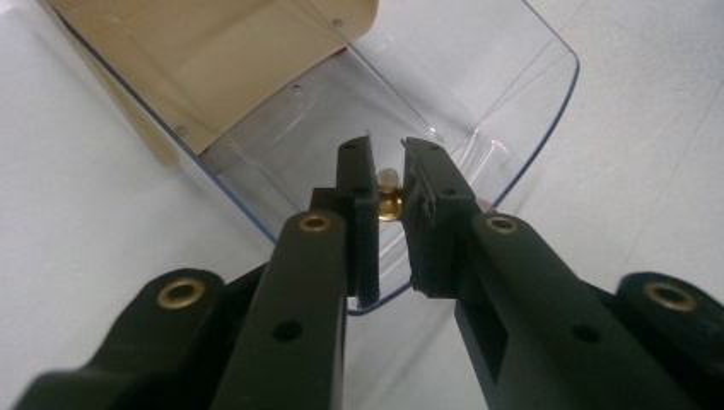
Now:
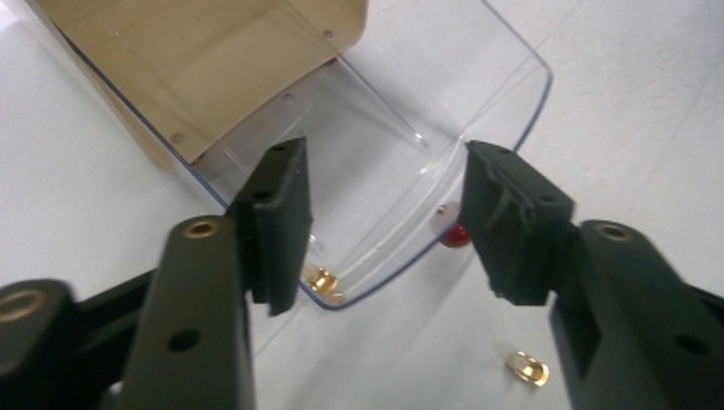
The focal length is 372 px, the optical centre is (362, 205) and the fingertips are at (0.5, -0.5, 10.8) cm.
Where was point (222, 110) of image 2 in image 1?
[228, 101]
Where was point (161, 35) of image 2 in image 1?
[162, 22]
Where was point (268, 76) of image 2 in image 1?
[276, 65]
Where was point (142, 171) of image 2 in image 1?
[144, 166]
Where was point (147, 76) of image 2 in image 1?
[149, 65]
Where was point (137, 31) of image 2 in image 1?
[137, 18]
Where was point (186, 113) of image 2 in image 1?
[190, 105]
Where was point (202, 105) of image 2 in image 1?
[206, 96]
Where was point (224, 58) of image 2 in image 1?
[229, 47]
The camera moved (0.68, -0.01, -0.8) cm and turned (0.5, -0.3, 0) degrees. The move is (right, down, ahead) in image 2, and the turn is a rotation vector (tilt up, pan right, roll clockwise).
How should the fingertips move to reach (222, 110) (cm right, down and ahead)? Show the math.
In image 1: (228, 101)
Lens distortion: small
Corrected for the turn = (228, 101) rotated by (-0.5, 0.3, 0) degrees = (231, 105)
Parallax in x = 231 - 222 = 9 px, too small to triangulate
Estimated depth ≈ 17.0 cm
Right of the camera = (x - centre x) * depth / focal length = (222 - 362) * 17.0 / 372 = -6.4 cm
Down from the camera = (y - centre y) * depth / focal length = (110 - 205) * 17.0 / 372 = -4.3 cm
Offset = (right, down, depth) - fingertips = (-6.4, -4.3, 17.0) - (0.5, -0.5, 10.8) = (-6.9, -3.8, 6.2) cm
Between the fingers? no
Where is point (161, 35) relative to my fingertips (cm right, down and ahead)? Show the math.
In image 1: (162, 22)
Lens distortion: small
Corrected for the turn = (162, 22) rotated by (-0.5, 0.3, 0) degrees = (165, 27)
Parallax in y = 27 - 35 = -8 px, too small to triangulate
Estimated depth ≈ 18.5 cm
Right of the camera ≈ -10.1 cm
Down from the camera ≈ -8.6 cm
Offset = (right, down, depth) - fingertips = (-10.1, -8.6, 18.5) - (0.5, -0.5, 10.8) = (-10.6, -8.1, 7.7) cm
Between the fingers? no
